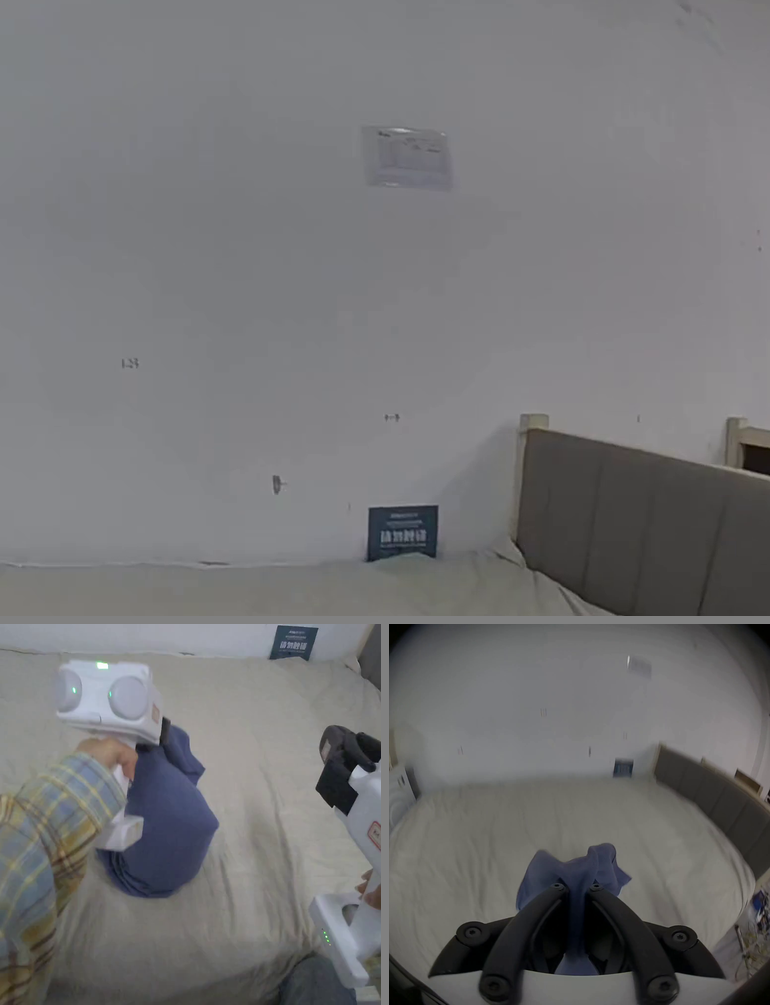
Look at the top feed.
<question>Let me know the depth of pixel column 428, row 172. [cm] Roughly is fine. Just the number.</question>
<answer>138</answer>
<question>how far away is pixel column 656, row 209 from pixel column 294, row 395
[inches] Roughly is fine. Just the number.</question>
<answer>48</answer>
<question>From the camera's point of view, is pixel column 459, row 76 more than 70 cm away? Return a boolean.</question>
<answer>true</answer>
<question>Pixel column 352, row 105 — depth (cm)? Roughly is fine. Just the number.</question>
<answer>135</answer>
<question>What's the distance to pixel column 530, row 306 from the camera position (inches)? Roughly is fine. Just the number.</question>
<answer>56</answer>
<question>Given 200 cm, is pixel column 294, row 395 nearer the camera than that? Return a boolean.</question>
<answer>true</answer>
